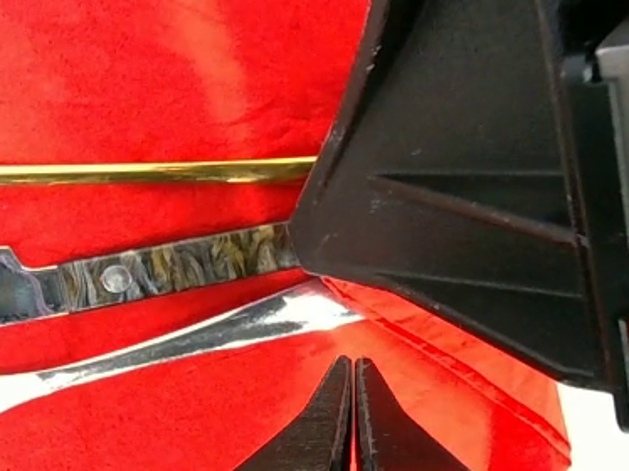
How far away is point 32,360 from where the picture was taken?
0.153 metres

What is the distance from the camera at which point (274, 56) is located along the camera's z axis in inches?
6.62

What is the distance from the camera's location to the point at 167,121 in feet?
0.531

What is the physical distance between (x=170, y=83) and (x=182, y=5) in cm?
1.8

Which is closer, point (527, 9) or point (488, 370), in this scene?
point (527, 9)

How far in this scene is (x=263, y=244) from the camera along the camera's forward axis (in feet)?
0.526

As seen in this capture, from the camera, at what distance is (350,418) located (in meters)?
0.110

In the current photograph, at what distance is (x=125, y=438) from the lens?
15.7 cm

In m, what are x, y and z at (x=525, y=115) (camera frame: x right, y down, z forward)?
(0.029, -0.017, 0.091)

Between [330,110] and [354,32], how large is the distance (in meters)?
0.021

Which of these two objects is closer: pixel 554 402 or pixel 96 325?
pixel 96 325

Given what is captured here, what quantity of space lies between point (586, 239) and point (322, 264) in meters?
0.077

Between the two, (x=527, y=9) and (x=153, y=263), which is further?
(x=153, y=263)

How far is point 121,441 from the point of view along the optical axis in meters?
0.157

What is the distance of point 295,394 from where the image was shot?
0.168 m

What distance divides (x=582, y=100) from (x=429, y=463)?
5.2 centimetres

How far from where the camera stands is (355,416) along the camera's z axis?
11.2 cm

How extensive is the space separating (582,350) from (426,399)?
0.292 feet

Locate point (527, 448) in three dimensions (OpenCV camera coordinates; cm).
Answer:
(6.0, 6.0, 17.7)

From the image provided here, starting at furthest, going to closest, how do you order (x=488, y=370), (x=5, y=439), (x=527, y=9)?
(x=488, y=370), (x=5, y=439), (x=527, y=9)

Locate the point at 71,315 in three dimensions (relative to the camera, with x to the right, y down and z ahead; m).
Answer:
(-0.055, 0.018, 0.154)

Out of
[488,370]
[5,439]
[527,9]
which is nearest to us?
[527,9]

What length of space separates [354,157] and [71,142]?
7.3 cm
